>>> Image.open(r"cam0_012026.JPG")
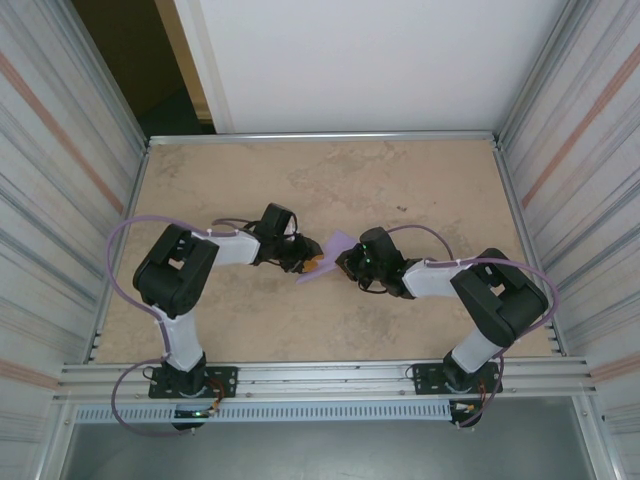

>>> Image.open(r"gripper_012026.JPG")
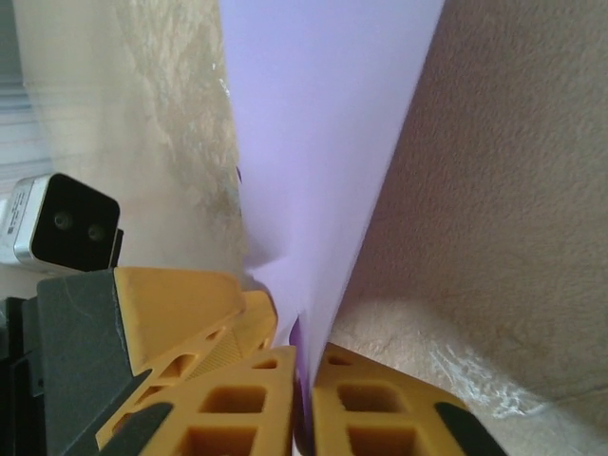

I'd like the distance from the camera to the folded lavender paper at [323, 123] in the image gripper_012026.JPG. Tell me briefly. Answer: 0.110 m from the camera.
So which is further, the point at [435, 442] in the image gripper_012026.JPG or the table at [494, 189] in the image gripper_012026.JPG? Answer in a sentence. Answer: The table at [494, 189] in the image gripper_012026.JPG sits farther back.
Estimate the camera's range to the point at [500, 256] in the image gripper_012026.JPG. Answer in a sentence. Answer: I'd estimate 0.077 m.
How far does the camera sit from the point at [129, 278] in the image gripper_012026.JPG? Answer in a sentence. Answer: It's roughly 0.112 m from the lens.
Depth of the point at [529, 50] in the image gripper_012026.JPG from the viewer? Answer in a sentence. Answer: The depth is 0.063 m.
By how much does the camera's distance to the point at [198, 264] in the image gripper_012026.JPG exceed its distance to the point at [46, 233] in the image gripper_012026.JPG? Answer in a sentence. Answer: It's 0.056 m deeper.
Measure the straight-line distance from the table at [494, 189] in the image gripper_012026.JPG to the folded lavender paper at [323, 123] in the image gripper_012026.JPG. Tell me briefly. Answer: 0.053 m or so.
